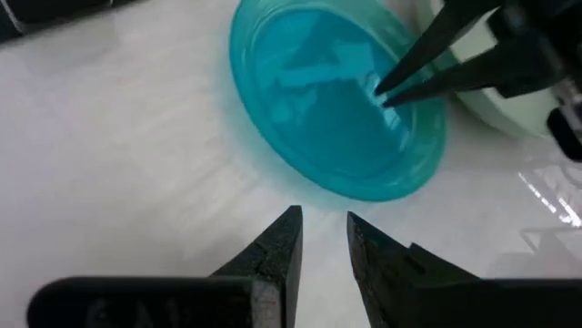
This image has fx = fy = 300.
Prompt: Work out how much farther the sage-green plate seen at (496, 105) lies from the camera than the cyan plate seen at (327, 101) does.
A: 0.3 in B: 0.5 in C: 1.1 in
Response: C

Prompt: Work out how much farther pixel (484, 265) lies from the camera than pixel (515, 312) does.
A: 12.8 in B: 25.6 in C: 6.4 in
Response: C

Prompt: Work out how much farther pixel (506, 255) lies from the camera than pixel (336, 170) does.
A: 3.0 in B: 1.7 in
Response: B

